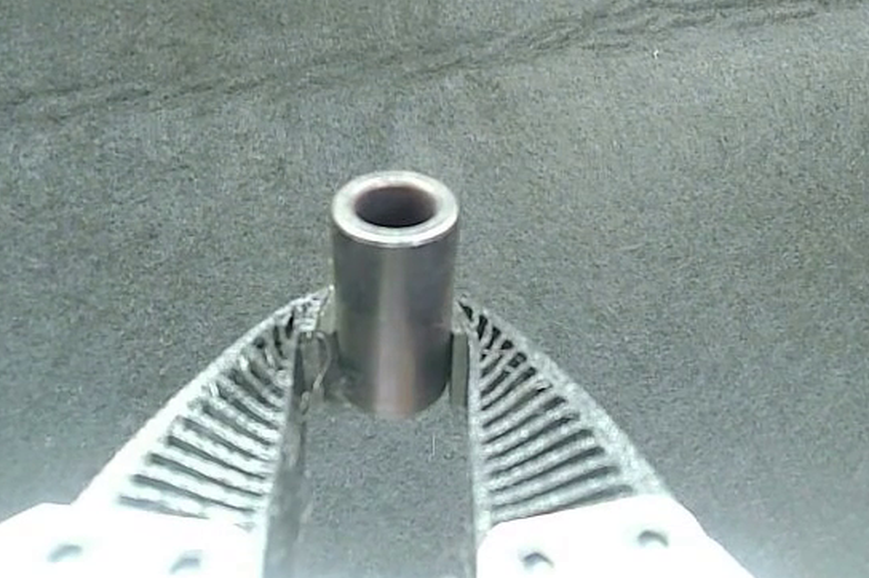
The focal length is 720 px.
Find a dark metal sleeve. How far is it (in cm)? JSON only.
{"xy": [395, 269], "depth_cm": 10.1}
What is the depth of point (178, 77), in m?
0.237
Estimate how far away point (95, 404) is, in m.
0.192
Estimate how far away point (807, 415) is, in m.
0.213
